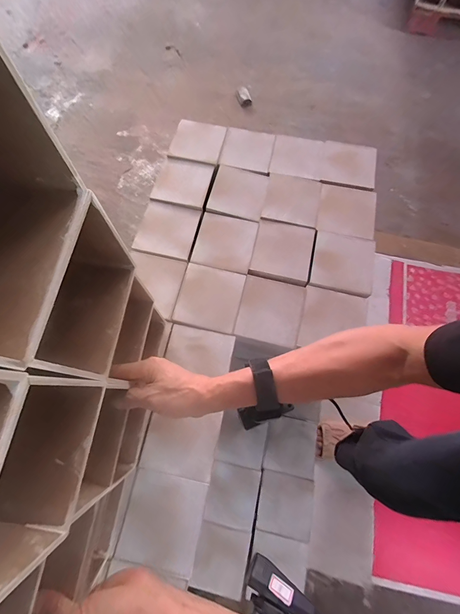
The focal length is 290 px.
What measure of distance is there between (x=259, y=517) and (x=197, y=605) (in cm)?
37.1

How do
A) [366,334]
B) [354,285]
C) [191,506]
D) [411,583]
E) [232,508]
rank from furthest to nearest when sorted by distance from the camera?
[411,583]
[232,508]
[354,285]
[191,506]
[366,334]

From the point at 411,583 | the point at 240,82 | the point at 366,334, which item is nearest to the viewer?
the point at 366,334

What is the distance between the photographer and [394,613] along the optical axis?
0.865 m

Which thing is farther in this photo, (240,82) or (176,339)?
(240,82)

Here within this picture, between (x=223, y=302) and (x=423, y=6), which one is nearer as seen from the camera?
(x=223, y=302)

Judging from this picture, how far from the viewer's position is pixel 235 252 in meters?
0.545

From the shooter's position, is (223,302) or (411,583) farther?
(411,583)

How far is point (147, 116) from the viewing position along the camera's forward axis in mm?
1395

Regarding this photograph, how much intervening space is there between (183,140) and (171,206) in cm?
16.3

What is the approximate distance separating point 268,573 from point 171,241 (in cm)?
48.6

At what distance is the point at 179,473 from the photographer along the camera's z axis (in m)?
0.443

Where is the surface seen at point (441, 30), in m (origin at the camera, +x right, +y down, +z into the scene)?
(1.276, -1.674, 1.741)

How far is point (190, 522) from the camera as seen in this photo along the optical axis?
429mm

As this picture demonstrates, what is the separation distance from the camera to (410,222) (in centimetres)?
128.8

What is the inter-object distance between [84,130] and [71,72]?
0.482 metres

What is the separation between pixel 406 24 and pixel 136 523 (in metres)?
2.675

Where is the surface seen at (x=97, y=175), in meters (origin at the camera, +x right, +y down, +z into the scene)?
(-0.590, -0.584, 1.260)

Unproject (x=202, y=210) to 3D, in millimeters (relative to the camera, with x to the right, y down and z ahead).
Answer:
(-54, -193, 571)

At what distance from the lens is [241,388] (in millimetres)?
326

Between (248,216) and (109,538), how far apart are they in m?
0.563

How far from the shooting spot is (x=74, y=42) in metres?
1.579

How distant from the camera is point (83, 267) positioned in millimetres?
273
